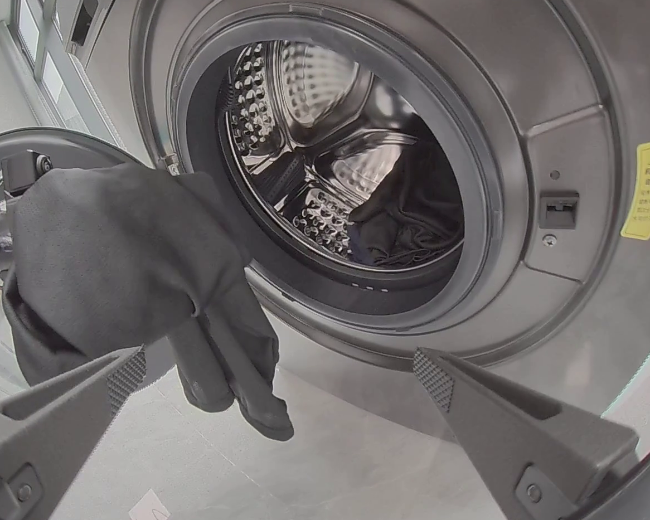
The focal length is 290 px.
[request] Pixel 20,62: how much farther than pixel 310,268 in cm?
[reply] 103.0 centimeters
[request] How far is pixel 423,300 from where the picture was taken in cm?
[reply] 27.4 centimeters
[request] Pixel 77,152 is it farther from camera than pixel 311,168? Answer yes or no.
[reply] no
